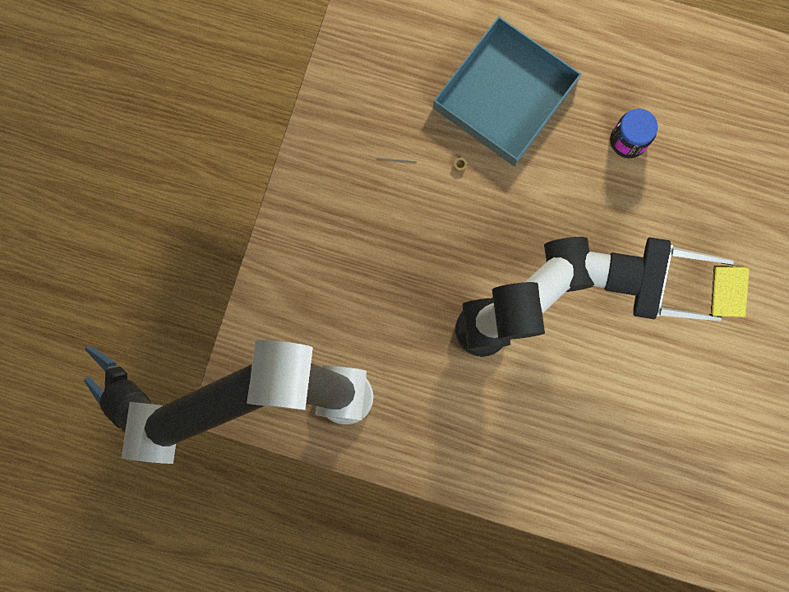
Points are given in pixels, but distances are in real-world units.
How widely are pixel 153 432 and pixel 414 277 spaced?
0.670 meters

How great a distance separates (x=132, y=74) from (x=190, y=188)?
39.3 cm

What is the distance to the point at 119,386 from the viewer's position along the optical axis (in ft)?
5.393

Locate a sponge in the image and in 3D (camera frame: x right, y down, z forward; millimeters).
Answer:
[730,291], at (602, -8, 1789)

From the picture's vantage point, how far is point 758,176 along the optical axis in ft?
6.675

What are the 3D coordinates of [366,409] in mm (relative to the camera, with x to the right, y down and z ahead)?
(-53, 221, 1936)

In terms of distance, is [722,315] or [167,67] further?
[167,67]

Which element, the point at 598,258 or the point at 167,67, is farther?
the point at 167,67

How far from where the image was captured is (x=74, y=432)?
2818mm

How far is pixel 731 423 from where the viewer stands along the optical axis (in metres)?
1.964

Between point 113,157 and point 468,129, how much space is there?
52.55 inches

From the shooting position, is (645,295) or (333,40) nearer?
(645,295)

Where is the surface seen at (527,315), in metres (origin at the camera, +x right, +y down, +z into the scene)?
(0.226, 0.033, 1.695)

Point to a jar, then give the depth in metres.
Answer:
[634,133], 1.948 metres

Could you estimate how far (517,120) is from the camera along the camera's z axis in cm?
205.0

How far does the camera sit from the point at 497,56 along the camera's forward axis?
2.070 m

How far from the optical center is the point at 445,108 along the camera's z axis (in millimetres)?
2008

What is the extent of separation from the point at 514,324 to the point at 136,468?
1511mm

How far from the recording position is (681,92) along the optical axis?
2061mm
